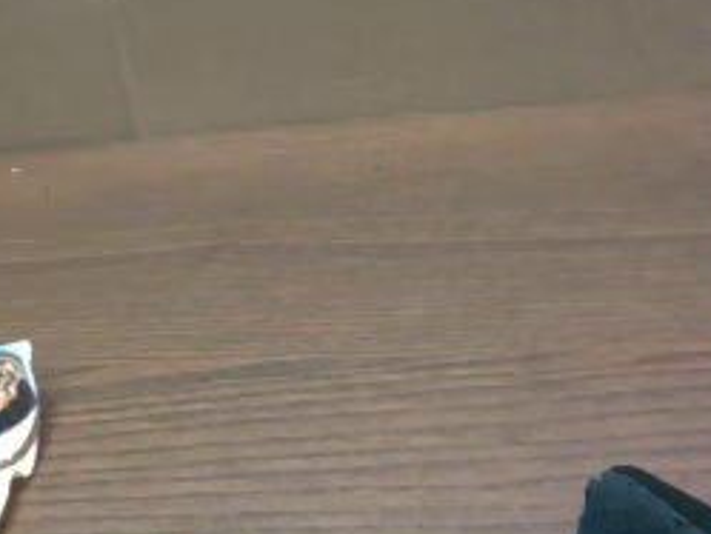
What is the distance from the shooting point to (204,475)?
0.358 m

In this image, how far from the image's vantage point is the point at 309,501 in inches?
13.69

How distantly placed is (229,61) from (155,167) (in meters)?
0.089

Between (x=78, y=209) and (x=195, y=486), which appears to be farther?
(x=78, y=209)

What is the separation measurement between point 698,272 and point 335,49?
0.264 meters

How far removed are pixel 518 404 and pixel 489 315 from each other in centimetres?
5.9

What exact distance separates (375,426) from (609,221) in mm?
187

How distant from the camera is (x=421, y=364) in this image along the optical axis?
410 millimetres

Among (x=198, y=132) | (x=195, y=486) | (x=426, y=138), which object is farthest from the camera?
(x=198, y=132)

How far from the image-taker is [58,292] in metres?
0.473

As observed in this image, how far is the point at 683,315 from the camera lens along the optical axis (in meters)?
0.429

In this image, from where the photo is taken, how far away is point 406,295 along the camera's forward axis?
454 mm

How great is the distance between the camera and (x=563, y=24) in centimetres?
60.3

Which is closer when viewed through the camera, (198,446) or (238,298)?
(198,446)

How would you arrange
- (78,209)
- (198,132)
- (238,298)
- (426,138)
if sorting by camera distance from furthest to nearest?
(198,132) → (426,138) → (78,209) → (238,298)

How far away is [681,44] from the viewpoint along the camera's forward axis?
61.2cm

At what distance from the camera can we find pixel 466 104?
63.1cm

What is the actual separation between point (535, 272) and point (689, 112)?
19.7cm

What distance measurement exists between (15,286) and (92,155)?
0.164 metres

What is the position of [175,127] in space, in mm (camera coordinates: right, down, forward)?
(-125, -98, 638)

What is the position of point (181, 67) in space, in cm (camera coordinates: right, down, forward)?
(-11.7, -13.5, 61.4)

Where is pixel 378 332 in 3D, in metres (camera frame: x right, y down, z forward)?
(0.008, 0.029, 0.431)

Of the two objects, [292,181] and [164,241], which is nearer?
[164,241]
